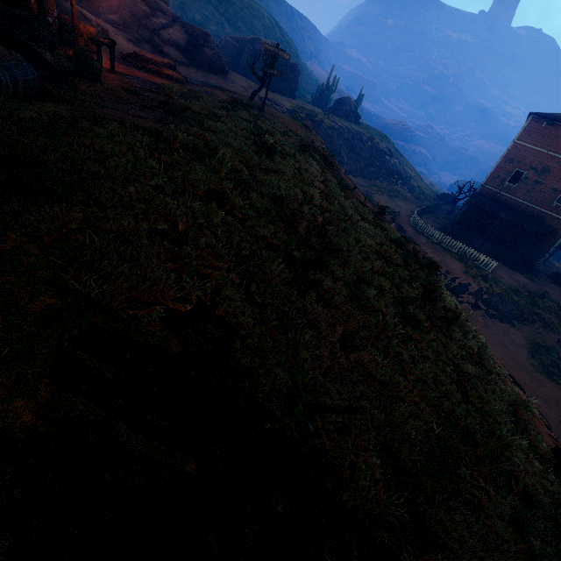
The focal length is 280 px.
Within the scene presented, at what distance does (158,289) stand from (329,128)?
1562 inches

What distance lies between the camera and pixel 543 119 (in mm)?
23250

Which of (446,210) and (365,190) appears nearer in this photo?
(365,190)

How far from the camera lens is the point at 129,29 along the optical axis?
2362cm

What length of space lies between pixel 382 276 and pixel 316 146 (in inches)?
390

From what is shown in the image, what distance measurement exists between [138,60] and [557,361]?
31508 millimetres

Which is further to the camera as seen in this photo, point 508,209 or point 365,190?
point 365,190

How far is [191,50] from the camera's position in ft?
80.4

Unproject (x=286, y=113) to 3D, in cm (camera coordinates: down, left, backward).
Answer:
(-1955, -67, -3284)

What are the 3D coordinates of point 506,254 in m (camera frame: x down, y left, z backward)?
(-2.37, -20.71, -25.73)

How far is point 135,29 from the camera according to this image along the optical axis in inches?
927

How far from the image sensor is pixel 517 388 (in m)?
7.42

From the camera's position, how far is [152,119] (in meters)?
6.62

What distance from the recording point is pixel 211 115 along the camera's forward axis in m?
10.6

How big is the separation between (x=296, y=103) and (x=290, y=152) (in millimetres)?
29854

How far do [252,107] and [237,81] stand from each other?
1636cm

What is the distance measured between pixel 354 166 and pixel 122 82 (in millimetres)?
34143

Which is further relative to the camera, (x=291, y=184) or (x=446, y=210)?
(x=446, y=210)

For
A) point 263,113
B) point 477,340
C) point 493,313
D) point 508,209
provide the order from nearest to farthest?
point 477,340 → point 263,113 → point 493,313 → point 508,209

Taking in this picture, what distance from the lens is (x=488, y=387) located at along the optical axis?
5.91 meters

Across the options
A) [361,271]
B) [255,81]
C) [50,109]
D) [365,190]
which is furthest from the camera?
[255,81]

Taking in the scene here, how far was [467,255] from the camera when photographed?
2359 cm

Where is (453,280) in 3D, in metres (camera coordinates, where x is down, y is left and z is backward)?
(0.03, -12.94, -20.97)
